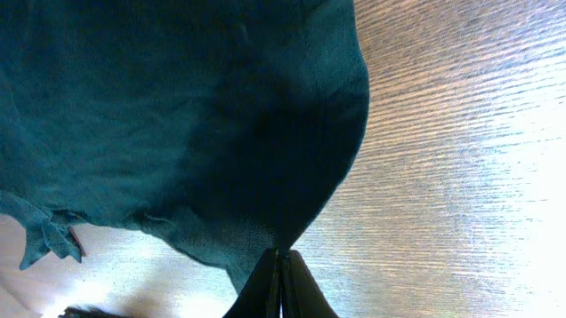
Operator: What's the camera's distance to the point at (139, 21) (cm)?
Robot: The depth is 15.1 centimeters.
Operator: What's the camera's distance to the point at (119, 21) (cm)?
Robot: The depth is 15.7 centimeters.
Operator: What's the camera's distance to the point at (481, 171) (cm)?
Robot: The depth is 12.6 centimeters.
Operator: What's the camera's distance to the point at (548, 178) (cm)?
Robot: The depth is 11.7 centimeters.
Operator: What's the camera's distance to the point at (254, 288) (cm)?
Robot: The depth is 6.6 centimeters.
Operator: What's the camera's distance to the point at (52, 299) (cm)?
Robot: The depth is 60.4 centimeters.
